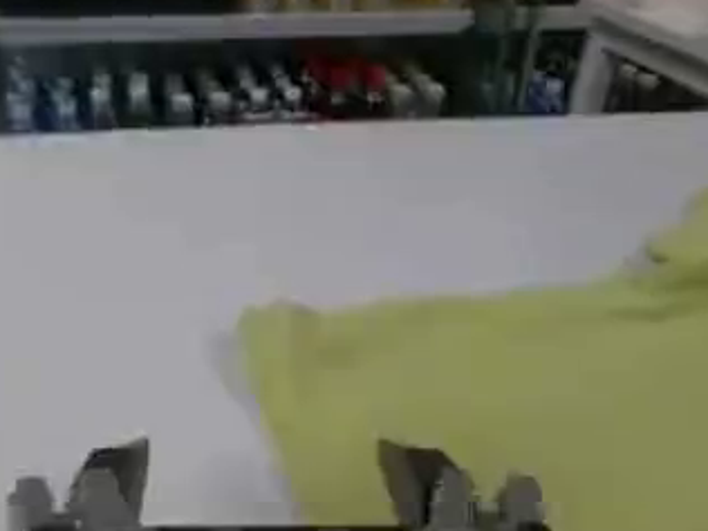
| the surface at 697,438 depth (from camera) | 37.7 cm |
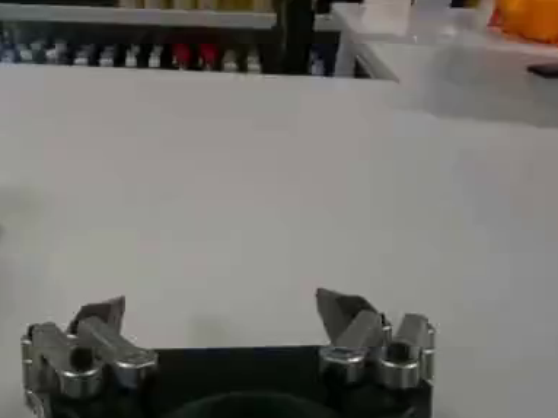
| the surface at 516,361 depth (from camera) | 28.9 cm |
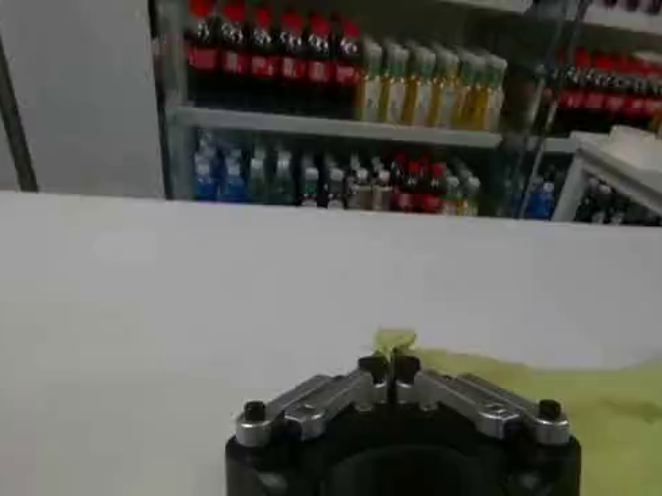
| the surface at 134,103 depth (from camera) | 163.6 cm |
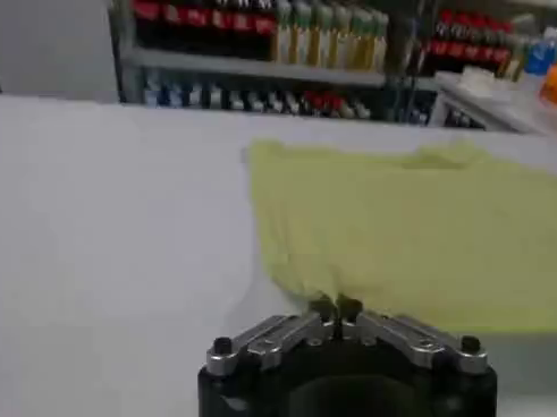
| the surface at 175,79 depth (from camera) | 146.4 cm |
